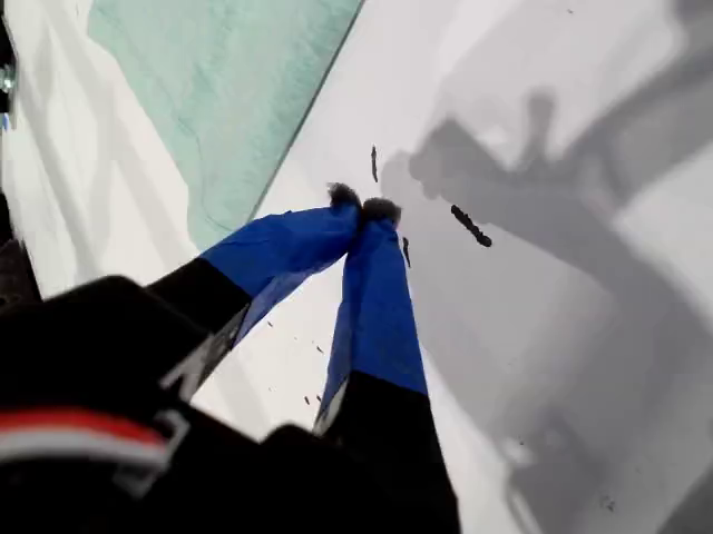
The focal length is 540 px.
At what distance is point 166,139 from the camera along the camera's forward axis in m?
0.308

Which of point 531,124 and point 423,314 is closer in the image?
point 531,124

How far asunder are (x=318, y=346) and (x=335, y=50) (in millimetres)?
125

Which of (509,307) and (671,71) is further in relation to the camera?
(509,307)

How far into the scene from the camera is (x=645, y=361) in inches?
5.60

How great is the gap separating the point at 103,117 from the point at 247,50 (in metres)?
0.191

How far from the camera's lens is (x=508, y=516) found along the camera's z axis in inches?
7.36

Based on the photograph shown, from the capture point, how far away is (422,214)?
0.186 meters

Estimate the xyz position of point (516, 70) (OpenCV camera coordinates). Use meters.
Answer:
(0.045, -0.054, 0.151)

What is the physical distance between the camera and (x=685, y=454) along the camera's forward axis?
140 mm

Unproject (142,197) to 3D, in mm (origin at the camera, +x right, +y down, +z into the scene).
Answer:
(-137, -45, 357)

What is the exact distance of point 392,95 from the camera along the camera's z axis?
184 mm

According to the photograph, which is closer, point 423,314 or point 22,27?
point 423,314

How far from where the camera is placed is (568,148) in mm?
145

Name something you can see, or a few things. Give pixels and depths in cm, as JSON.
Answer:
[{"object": "shirt", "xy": [224, 90], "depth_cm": 25.2}]

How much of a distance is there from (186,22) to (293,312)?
148mm

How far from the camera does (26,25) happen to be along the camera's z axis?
0.452 m

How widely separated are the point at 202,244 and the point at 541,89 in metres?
0.209
